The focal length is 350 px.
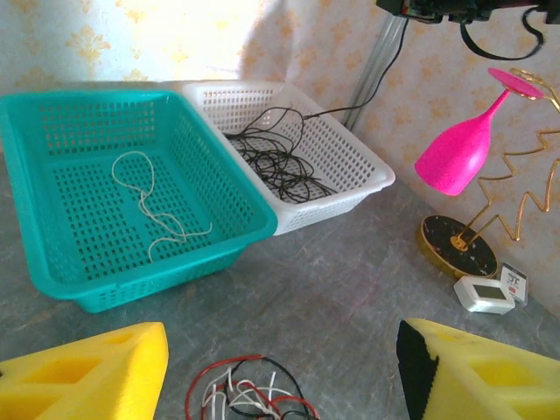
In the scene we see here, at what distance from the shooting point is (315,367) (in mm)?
419

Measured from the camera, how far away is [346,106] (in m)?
0.925

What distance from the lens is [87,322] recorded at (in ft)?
1.259

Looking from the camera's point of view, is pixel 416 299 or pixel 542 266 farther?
pixel 542 266

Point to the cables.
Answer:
(247, 398)

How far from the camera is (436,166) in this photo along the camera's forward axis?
1.681ft

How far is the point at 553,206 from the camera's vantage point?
2.029ft

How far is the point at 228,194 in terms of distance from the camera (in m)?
0.493

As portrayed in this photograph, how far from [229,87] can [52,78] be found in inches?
11.62

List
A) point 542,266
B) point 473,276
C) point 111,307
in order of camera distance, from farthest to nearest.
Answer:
1. point 542,266
2. point 473,276
3. point 111,307

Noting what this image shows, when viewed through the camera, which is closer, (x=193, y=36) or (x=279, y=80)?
(x=193, y=36)

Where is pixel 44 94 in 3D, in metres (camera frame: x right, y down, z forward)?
(-0.330, -0.165, 0.486)

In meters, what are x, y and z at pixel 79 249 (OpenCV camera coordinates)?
(-0.254, 0.050, 0.441)

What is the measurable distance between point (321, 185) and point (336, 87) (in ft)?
1.073

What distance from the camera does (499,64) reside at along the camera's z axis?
646 mm

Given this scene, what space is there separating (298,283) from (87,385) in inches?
17.87

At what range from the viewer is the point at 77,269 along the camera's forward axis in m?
0.420

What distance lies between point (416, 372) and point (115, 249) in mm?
447
